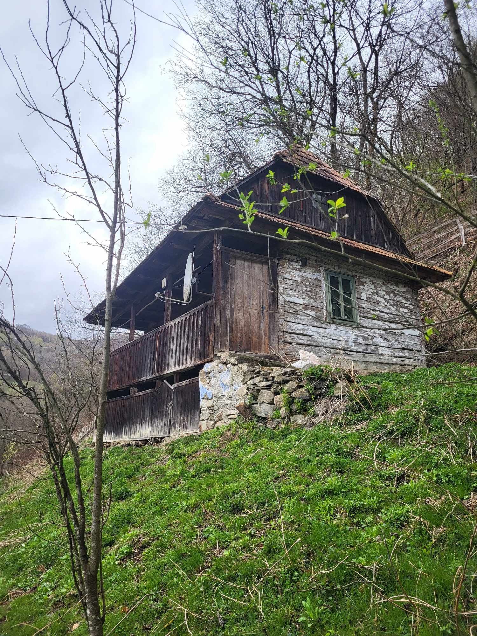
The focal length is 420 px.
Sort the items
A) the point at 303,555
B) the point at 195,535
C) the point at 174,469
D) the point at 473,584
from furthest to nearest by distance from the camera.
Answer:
the point at 174,469, the point at 195,535, the point at 303,555, the point at 473,584

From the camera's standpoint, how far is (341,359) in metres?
8.80

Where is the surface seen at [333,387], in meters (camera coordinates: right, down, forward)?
(1.56, 1.15, 6.84)

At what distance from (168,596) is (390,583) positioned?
1883 mm

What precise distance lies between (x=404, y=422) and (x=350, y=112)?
374cm

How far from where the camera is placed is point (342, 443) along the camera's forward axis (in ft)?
17.6

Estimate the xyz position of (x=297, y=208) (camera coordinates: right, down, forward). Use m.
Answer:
(1.58, -2.94, 11.16)

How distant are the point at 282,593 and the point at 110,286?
2667mm

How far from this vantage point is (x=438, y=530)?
3.20 m

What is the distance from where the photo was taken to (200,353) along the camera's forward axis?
29.5ft

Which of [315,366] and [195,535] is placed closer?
[195,535]

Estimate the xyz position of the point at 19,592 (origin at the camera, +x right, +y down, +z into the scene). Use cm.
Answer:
(-253, 318, 481)

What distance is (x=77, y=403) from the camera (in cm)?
244

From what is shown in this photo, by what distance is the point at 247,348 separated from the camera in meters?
8.83

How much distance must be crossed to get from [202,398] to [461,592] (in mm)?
6472

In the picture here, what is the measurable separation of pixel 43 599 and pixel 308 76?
6.67m

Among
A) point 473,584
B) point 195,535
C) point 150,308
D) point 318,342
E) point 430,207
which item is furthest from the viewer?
point 430,207

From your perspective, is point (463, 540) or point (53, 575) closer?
point (463, 540)

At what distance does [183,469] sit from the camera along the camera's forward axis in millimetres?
6535

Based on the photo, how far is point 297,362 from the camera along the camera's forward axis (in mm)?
8734

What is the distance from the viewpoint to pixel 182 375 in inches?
425

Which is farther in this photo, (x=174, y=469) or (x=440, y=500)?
(x=174, y=469)

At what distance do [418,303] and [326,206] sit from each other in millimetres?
4027
